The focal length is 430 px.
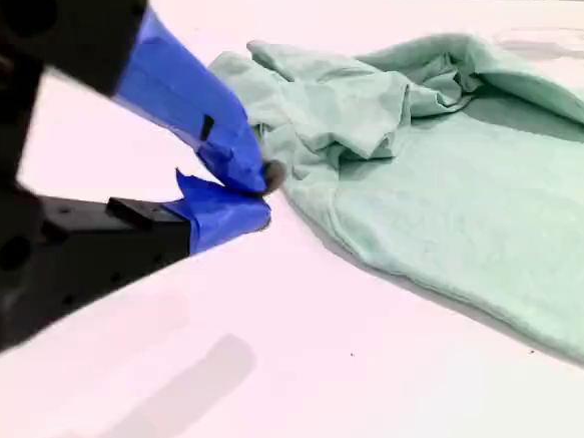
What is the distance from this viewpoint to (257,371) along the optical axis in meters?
0.143

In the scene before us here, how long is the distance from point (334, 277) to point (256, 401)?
61 mm

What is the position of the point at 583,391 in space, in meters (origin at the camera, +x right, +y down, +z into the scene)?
(0.085, 0.055, 0.127)

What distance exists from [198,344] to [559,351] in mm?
119

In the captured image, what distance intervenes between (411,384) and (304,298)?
5.2cm

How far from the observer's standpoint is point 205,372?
14.5cm

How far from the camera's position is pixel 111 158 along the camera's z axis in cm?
28.4

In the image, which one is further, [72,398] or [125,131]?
[125,131]

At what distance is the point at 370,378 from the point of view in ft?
0.450

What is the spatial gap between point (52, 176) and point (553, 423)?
0.908 feet

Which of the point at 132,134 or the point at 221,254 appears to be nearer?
the point at 221,254

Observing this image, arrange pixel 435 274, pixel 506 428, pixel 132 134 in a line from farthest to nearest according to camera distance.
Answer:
pixel 132 134, pixel 435 274, pixel 506 428

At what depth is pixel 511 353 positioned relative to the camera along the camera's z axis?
139 millimetres

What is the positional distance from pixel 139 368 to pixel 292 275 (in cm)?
6.6

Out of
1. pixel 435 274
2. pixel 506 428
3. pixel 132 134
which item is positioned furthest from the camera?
pixel 132 134

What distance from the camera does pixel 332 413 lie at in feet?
0.423

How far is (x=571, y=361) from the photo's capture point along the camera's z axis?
0.135m

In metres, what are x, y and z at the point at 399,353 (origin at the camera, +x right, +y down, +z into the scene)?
(0.036, 0.049, 0.143)

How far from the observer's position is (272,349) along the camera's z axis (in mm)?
150

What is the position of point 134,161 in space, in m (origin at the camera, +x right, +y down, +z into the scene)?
(-0.099, -0.040, 0.279)

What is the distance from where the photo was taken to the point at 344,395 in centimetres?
13.3

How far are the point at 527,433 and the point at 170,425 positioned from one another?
0.100m

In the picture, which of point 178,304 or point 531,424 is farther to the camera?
point 178,304
